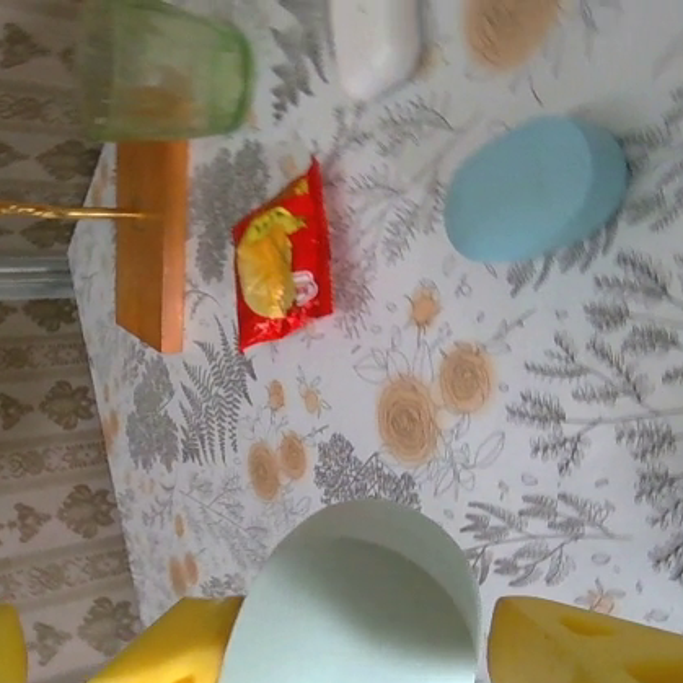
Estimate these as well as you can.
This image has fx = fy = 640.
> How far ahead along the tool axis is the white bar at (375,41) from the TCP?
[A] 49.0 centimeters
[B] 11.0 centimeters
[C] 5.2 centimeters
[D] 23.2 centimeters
D
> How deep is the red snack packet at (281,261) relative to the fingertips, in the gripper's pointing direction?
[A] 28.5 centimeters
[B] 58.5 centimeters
A
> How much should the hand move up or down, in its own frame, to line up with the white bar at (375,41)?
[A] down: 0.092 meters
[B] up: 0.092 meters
B
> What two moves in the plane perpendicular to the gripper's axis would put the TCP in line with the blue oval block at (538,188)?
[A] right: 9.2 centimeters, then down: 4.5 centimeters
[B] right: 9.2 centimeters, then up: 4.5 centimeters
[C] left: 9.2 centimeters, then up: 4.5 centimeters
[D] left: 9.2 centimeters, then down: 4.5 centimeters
B
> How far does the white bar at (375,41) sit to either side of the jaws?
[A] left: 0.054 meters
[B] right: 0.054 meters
B
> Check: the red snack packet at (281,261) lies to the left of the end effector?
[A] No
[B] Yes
A
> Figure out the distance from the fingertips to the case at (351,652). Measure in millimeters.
16 millimeters
